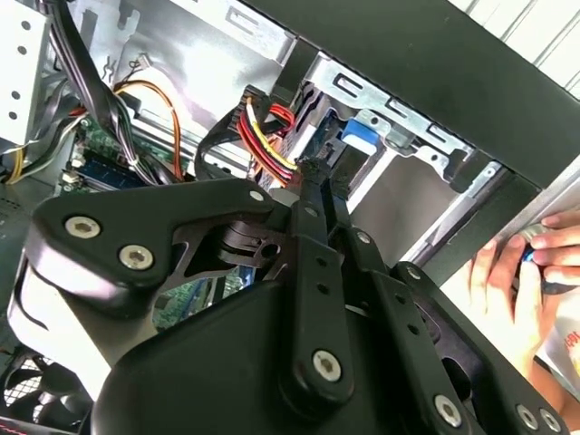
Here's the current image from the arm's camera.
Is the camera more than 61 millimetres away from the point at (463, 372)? yes
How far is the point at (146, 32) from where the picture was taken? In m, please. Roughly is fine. 0.28 metres
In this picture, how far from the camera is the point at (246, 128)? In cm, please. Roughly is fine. 16 centimetres
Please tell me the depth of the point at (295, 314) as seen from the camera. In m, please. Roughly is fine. 0.07 metres
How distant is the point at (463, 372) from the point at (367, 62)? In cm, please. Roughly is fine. 11 centimetres
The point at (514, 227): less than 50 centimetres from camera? yes
